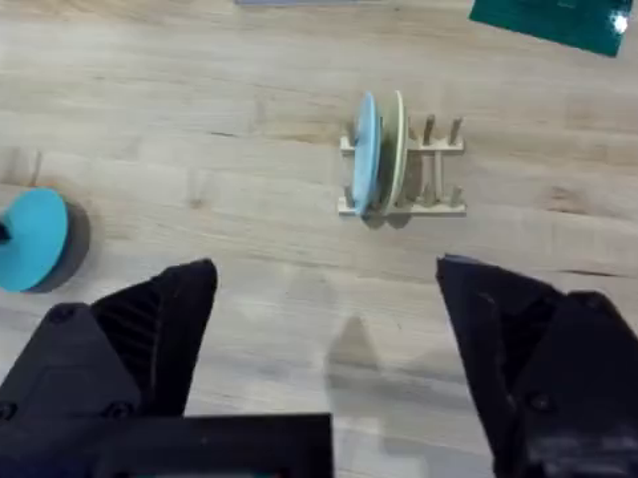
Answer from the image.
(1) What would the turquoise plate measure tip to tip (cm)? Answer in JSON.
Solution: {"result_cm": 11.5}
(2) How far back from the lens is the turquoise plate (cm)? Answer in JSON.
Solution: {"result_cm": 52.6}
